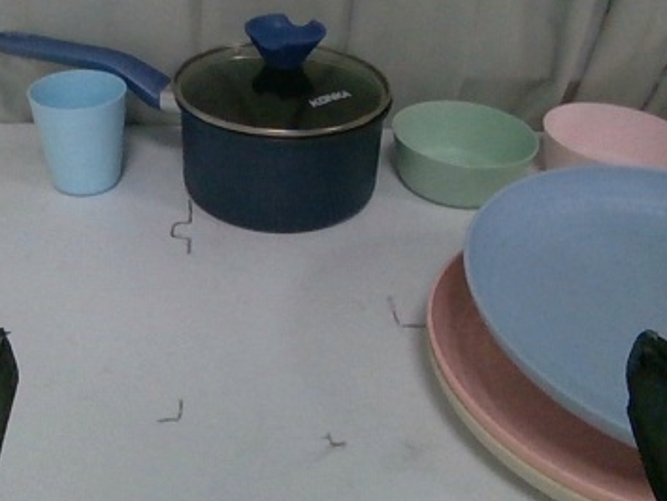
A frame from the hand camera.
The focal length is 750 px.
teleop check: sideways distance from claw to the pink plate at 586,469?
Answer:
Right by 16 cm.
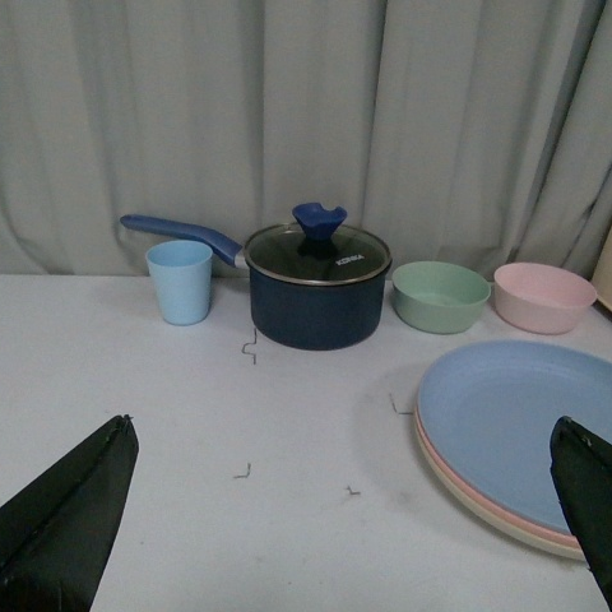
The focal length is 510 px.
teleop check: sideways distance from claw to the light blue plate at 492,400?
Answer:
Right by 19 cm.
